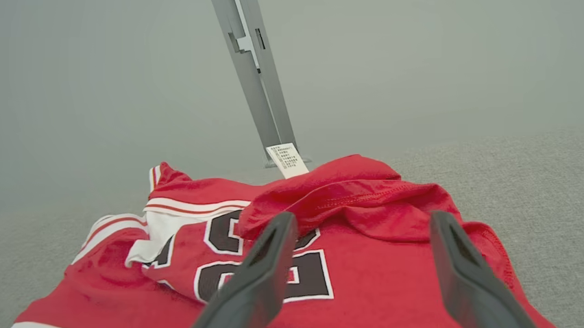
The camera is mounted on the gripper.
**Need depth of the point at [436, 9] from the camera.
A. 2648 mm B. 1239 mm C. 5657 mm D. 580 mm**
D

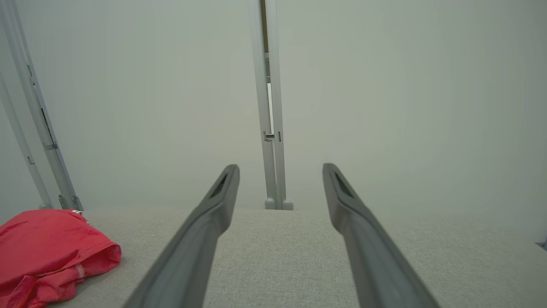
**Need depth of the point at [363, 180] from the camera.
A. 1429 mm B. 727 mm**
B

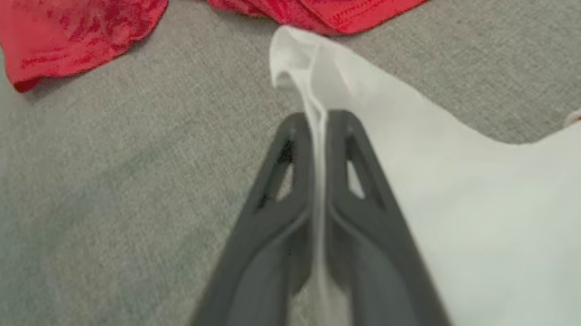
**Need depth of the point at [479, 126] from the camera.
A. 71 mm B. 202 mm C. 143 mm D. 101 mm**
B

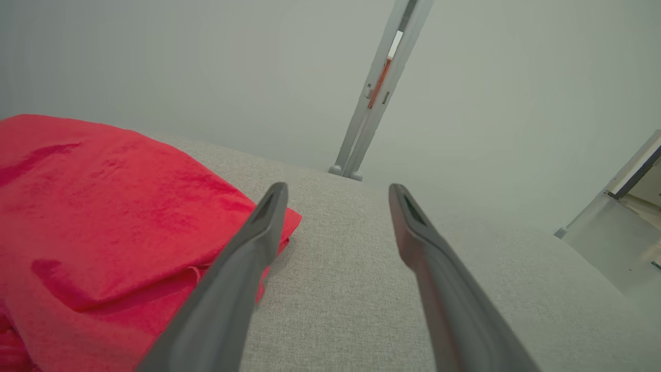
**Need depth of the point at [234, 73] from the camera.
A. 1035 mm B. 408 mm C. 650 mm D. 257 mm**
C

